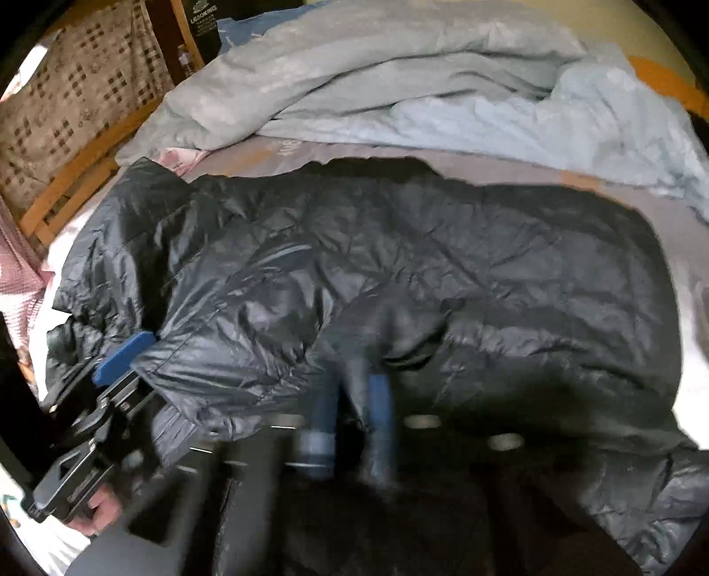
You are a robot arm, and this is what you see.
**What distance is pixel 510,233 from the camera at? Report lengths in cm.**
Approximately 14 centimeters.

**Is pixel 412,286 nearer than 20 centimeters to the camera or not?**
yes

**Now determine: pixel 277,282 or pixel 370,173, which is farther from the camera?**
Pixel 370,173, I'd say.

**Need depth of pixel 502,239 from the camera. Report lengths in cm.**
About 14 centimeters from the camera.

**What is the depth value of pixel 378,394? Report lengths in cm.**
I'd estimate 9 centimeters.

**how far between pixel 510,233 and pixel 370,173
Report lengths in cm.**
It comes to 14 centimeters.

